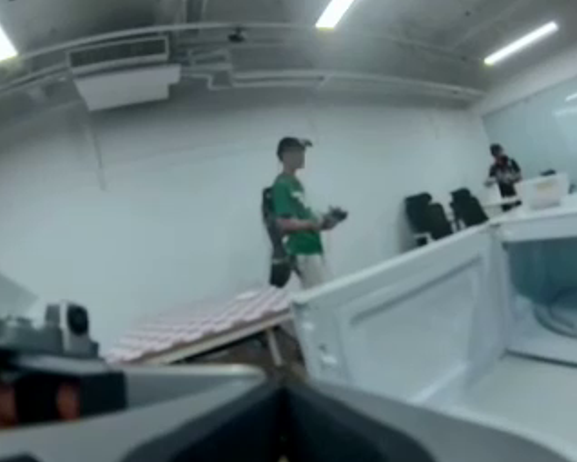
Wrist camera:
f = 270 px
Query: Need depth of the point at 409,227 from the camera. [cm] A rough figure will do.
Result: approx. 379 centimetres
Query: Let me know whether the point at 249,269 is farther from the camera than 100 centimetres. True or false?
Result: true
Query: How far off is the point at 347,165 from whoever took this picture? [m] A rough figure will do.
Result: approx. 3.57 metres
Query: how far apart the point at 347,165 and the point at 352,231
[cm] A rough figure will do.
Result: approx. 88 centimetres
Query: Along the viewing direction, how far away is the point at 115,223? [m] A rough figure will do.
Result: approx. 2.57 metres
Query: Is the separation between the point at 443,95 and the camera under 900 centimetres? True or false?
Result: true
